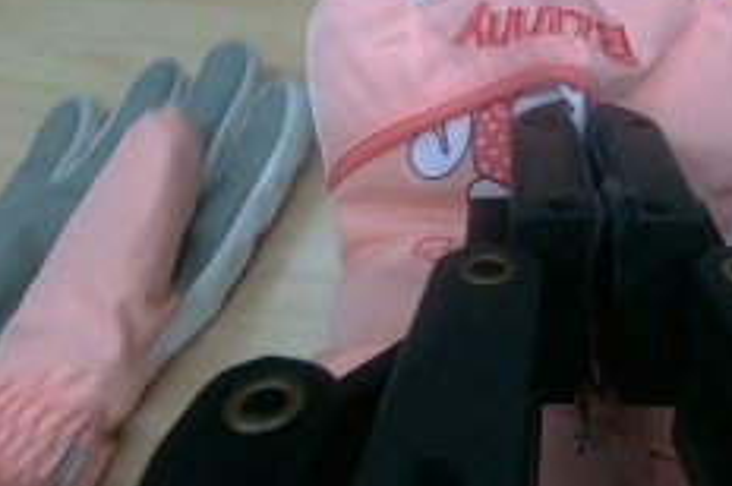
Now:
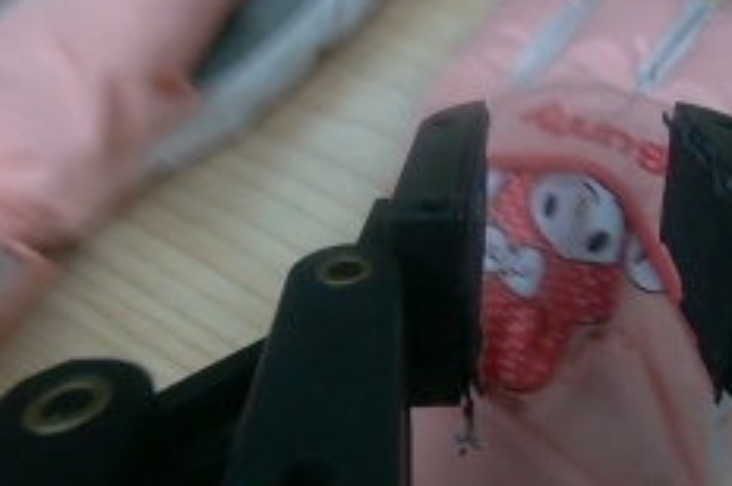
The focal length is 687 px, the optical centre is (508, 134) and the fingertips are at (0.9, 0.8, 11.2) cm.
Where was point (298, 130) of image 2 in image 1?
[256, 298]
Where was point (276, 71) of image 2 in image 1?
[227, 261]
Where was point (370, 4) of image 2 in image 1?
[281, 193]
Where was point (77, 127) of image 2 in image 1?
[107, 345]
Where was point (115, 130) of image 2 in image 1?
[131, 340]
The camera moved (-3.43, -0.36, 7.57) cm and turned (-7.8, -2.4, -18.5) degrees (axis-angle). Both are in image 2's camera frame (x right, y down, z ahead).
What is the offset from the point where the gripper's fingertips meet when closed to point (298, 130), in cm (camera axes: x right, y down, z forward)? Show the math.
In image 1: (256, 298)
Lens distortion: small
With the camera's turn undone = (256, 298) rotated by (7.8, 2.4, 18.5) degrees = (268, 121)
Shift in x = 268 - 298 = -30 px
Pixels from centre = 268 - 508 = -240 px
Depth = (focal length * move right - pixels from centre * move ahead) / shift = (687 * (-3.43) - (-240) * 7.57) / (-30) = (-2356.41 - (-1816.8)) / (-30) = -539.61 / (-30) = 18.0 cm
Right of the camera = (x - centre x) * depth / focal length = (298 - 508) * 18.0 / 687 = -5.5 cm
Down from the camera = (y - centre y) * depth / focal length = (130 - 134) * 18.0 / 687 = -0.1 cm
Offset = (right, down, depth) - fingertips = (-5.5, -0.1, 18.0) - (0.9, 0.8, 11.2) = (-6.4, -0.9, 6.8) cm
Between the fingers? no
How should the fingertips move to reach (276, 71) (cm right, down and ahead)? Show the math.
In image 1: (227, 261)
Lens distortion: small
With the camera's turn undone = (227, 261) rotated by (7.8, 2.4, 18.5) degrees = (251, 78)
Shift in x = 251 - 276 = -25 px
Pixels from centre = 251 - 508 = -257 px
Depth = (focal length * move right - pixels from centre * move ahead) / shift = (687 * (-3.43) - (-257) * 7.57) / (-25) = (-2356.41 - (-1945.49)) / (-25) = -410.92 / (-25) = 16.4 cm
Right of the camera = (x - centre x) * depth / focal length = (276 - 508) * 16.4 / 687 = -5.5 cm
Down from the camera = (y - centre y) * depth / focal length = (71 - 134) * 16.4 / 687 = -1.5 cm
Offset = (right, down, depth) - fingertips = (-5.5, -1.5, 16.4) - (0.9, 0.8, 11.2) = (-6.4, -2.3, 5.2) cm
Between the fingers? no
